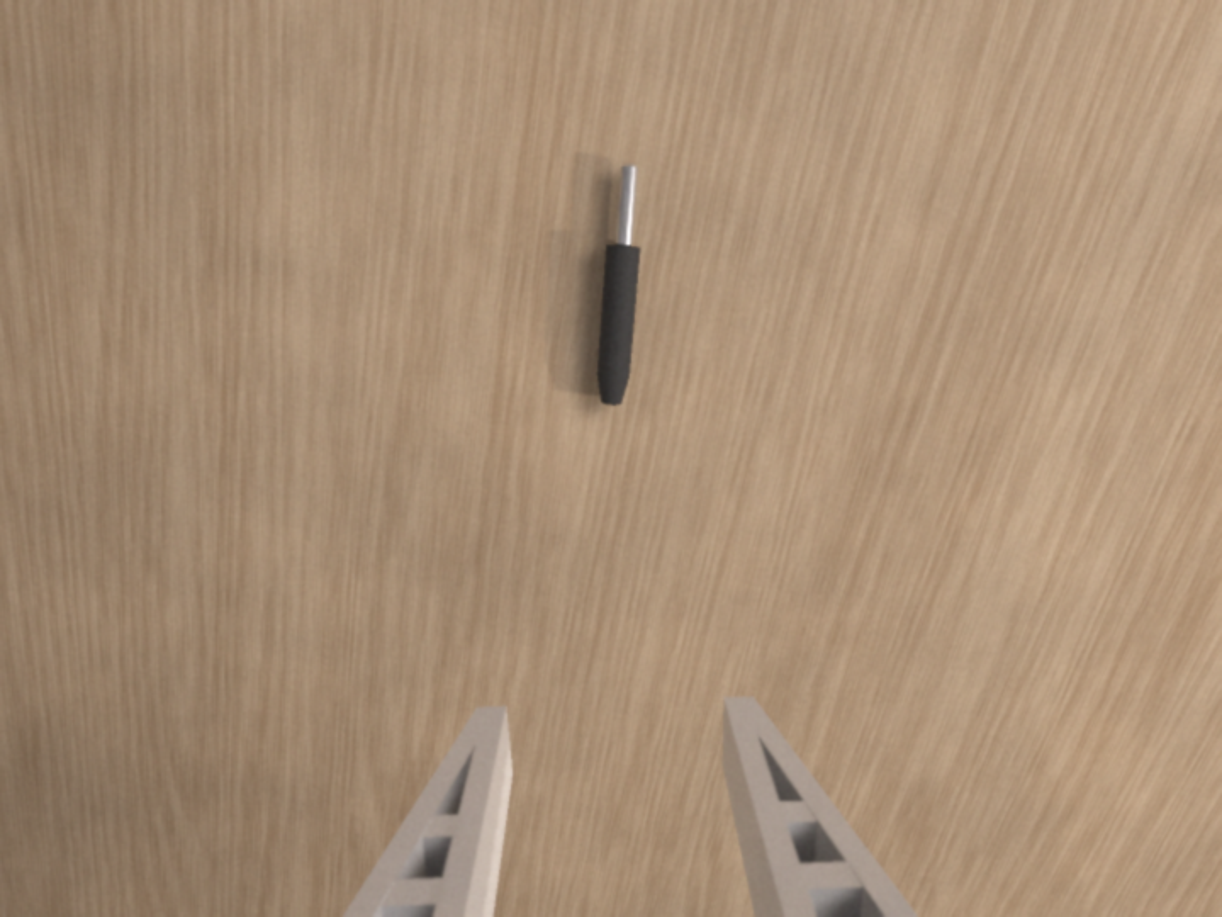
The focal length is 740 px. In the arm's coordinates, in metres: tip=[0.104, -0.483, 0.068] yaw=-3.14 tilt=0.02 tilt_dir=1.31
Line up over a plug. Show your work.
Plug: pixel (618, 296)
Where the gripper would land: (608, 459)
Gap right in the picture ≈ 0.003 m
Gap up in the picture ≈ 0.043 m
Picture right, in the arm's axes = (cos(yaw), sin(yaw)) = (cos(-3.14), sin(-3.14)) = (-1.000, -0.002)
Picture up, in the arm's axes = (-sin(yaw), cos(yaw)) = (0.002, -1.000)
Move = gap right * picture right + gap up * picture up = 0.003 * (-1.000, -0.002) + 0.043 * (0.002, -1.000) = (-0.003, -0.043) m
Goal = tip + move = (0.104, -0.483) + (-0.003, -0.043) = (0.101, -0.526) m
Length of the move = sqrt((-0.003)^2 + (-0.043)^2) = 0.043 m
Lined up already (within 0.02 m)? 0.043 >= 0.02, so no
